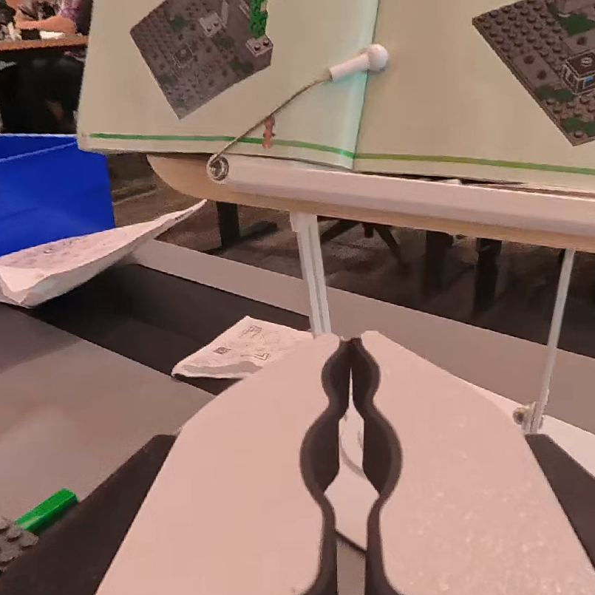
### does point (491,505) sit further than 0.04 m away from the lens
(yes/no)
yes

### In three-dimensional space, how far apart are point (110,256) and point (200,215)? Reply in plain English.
The distance is about 2.774 m.

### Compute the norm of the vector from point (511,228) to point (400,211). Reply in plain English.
Estimated: 0.050 m.

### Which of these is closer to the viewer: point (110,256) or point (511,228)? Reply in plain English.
It looks like point (511,228) is nearer.

